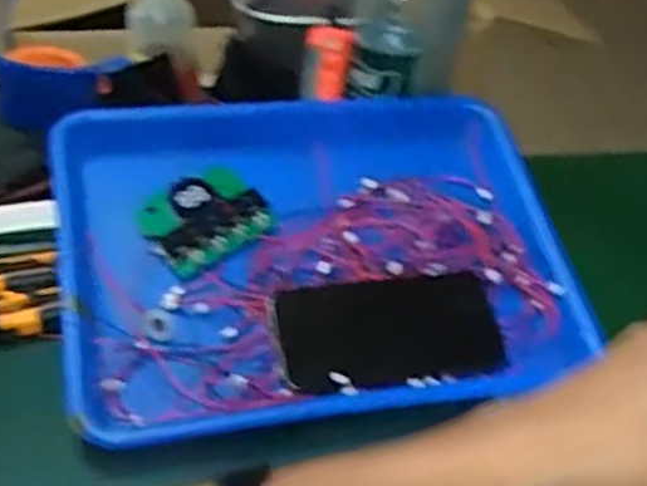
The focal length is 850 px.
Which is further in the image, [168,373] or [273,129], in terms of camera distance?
[273,129]

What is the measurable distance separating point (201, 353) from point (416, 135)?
0.819 ft

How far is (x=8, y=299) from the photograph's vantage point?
54.4 cm

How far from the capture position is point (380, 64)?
66.9cm

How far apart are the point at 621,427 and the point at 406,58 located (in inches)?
15.50

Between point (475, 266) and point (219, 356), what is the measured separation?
0.600ft

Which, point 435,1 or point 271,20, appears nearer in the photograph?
point 435,1

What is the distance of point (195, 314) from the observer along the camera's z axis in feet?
1.763

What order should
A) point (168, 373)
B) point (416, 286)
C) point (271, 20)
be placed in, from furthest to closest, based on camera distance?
point (271, 20) → point (416, 286) → point (168, 373)

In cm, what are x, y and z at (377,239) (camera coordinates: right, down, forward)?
(3.7, -0.2, 58.6)

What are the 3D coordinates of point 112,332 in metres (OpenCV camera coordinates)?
(-0.133, 0.056, 0.522)

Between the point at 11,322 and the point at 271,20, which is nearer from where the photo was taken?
the point at 11,322

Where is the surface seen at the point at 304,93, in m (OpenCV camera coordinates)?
(-0.015, -0.113, 0.652)

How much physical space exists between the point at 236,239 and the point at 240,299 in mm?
46

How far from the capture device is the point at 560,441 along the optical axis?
33.0cm

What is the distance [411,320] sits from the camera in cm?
54.5

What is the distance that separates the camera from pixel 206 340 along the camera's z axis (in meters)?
0.529

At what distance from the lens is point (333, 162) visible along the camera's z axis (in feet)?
2.155

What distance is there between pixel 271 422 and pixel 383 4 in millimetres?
365

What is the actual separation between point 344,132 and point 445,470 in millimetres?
358

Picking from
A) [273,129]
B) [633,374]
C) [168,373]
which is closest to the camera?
[633,374]

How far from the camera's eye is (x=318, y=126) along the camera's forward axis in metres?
0.636

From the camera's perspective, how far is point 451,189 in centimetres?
63.5
